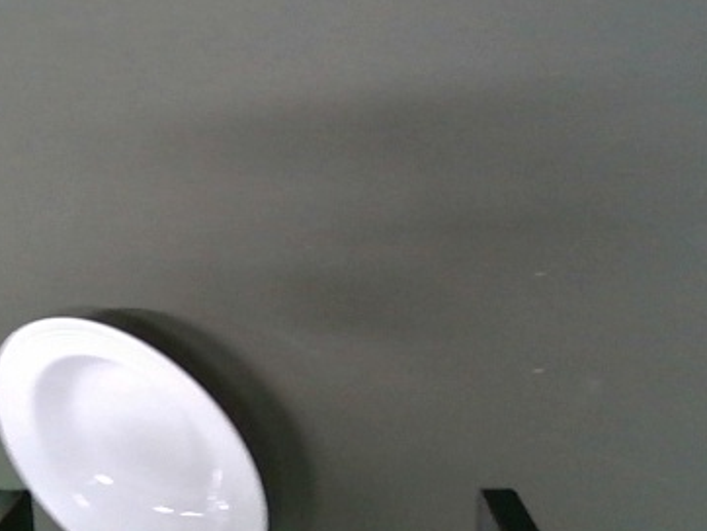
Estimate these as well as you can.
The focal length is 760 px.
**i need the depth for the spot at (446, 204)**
Close to 0.361 m.

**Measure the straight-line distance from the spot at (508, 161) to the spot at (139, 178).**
Just about 0.211 m.

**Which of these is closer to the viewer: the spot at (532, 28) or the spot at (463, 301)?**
The spot at (532, 28) sits closer.

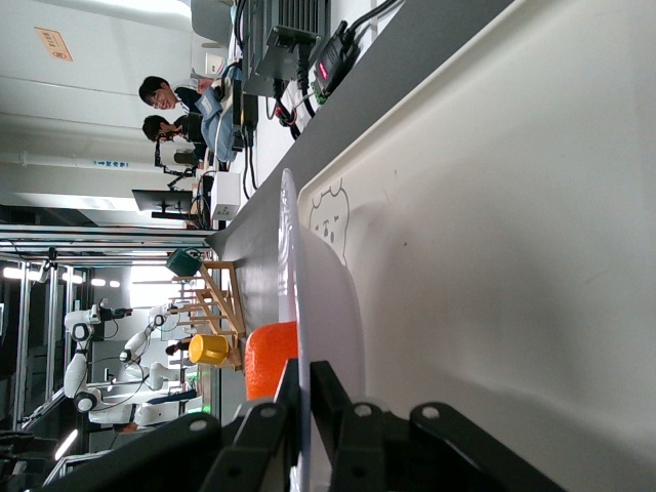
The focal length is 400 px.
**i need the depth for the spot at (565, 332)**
Close to 0.143 m.

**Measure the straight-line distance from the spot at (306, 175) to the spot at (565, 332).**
Just about 0.357 m.

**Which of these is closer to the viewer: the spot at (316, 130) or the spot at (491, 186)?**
The spot at (491, 186) sits closer.

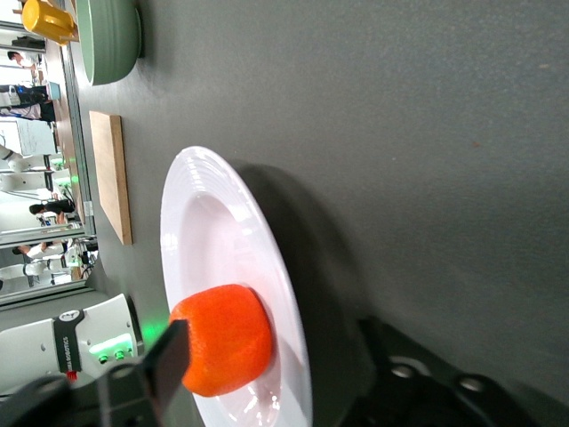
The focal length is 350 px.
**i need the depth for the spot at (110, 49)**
Close to 0.376 m.

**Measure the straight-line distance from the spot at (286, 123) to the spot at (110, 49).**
Just about 0.299 m.

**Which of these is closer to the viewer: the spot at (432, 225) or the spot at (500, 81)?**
The spot at (500, 81) sits closer.

